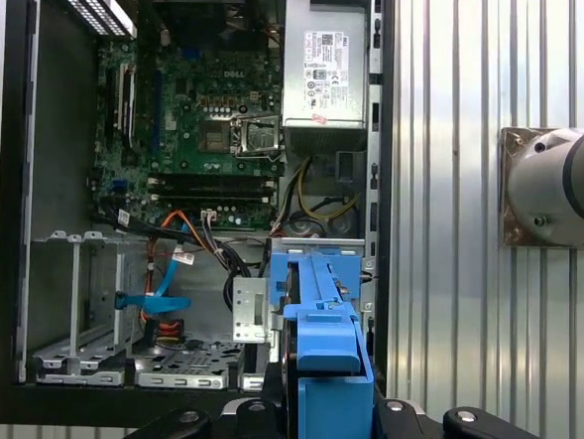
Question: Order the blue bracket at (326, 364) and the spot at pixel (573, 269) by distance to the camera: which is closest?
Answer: blue bracket at (326, 364)

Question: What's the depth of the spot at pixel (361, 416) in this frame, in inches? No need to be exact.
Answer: 4

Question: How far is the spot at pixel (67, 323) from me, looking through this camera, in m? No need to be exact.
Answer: 0.45

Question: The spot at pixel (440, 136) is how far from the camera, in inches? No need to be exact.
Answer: 21

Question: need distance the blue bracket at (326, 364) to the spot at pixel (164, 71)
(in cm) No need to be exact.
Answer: 50

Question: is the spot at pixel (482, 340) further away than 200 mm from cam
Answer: yes

